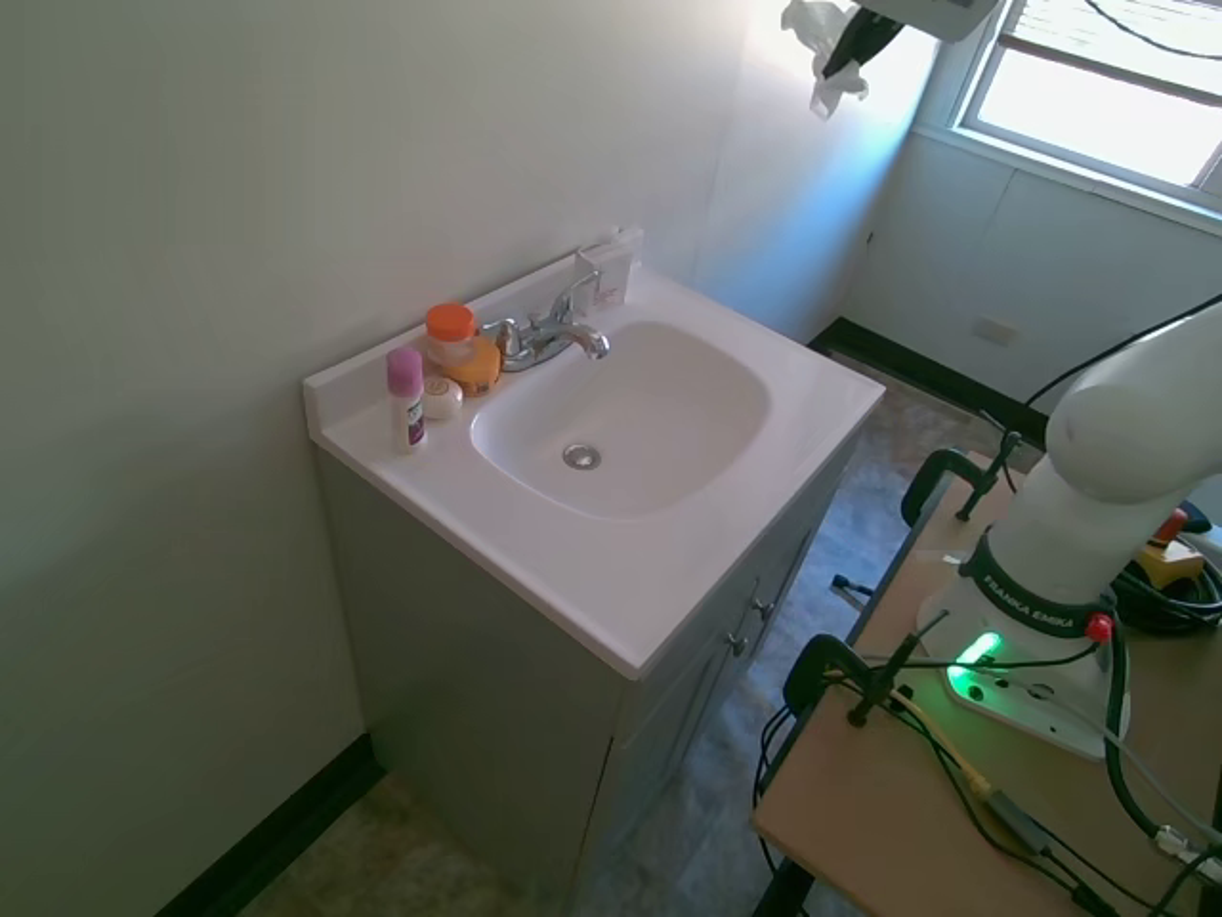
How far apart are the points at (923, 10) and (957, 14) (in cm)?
4.2
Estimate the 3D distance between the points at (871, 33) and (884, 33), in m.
0.016
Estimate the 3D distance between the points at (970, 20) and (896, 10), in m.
0.090
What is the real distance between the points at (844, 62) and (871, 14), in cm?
6.1
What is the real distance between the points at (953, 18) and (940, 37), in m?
0.024
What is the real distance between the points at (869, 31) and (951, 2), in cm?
8.5
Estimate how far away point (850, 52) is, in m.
0.861
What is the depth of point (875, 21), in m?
0.826
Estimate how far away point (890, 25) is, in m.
0.832
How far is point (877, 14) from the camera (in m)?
0.812
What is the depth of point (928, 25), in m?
0.828
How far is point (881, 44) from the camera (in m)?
0.854
